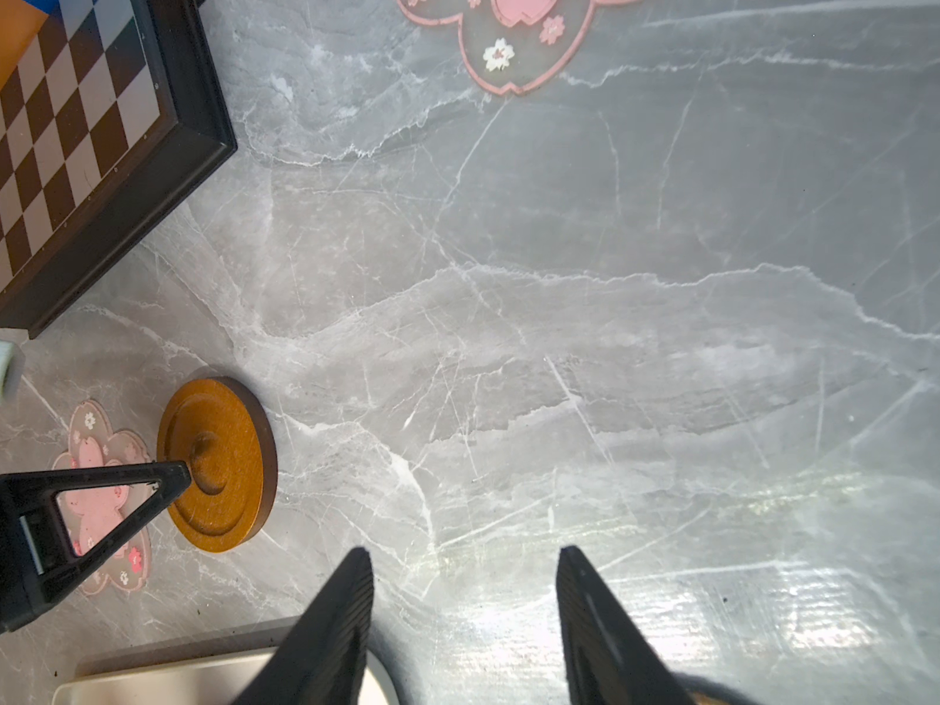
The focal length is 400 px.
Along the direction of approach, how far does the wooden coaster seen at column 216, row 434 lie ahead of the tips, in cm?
It's 15.0 centimetres.
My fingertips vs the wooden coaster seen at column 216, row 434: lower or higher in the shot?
The fingertips are lower in the shot.
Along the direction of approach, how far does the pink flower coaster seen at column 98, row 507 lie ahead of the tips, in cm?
It's 18.3 centimetres.
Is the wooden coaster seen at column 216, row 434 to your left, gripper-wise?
Yes
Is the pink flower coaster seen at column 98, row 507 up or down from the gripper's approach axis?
It's down.
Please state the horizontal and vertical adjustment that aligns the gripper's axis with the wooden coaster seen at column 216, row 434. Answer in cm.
It's 16.2 centimetres left and 8.3 centimetres down.
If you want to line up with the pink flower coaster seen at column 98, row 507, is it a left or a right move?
Left for the pink flower coaster seen at column 98, row 507.
